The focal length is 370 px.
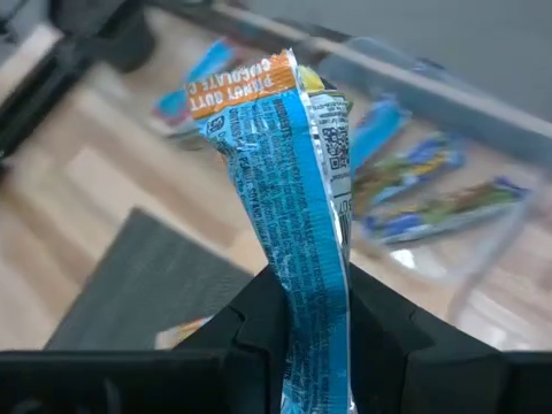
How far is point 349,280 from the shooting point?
0.289 feet

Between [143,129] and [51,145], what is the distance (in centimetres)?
14.9

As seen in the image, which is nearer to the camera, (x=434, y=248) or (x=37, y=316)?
(x=434, y=248)

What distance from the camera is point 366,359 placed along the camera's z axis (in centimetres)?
7.7

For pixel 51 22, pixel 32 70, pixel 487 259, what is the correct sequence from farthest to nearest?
1. pixel 32 70
2. pixel 51 22
3. pixel 487 259

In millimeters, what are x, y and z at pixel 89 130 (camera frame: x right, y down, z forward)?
(-255, -104, 502)

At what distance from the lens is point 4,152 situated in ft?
1.695

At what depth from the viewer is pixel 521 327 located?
290mm

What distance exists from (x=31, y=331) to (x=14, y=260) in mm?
100

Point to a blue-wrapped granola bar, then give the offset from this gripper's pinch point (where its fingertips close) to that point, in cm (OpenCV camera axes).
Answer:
(290, 183), offset (-0.7, -2.4, -3.0)

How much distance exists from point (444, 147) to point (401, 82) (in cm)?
8.3

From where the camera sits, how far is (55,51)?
0.556 meters

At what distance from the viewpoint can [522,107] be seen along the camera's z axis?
35.2cm

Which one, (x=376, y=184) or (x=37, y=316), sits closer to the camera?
(x=376, y=184)

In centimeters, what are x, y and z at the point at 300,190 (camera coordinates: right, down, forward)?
(0.5, -0.4, 8.0)

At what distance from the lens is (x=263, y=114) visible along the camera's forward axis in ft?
0.261

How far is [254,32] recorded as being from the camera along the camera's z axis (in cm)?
46.7

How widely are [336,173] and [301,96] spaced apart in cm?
1.9
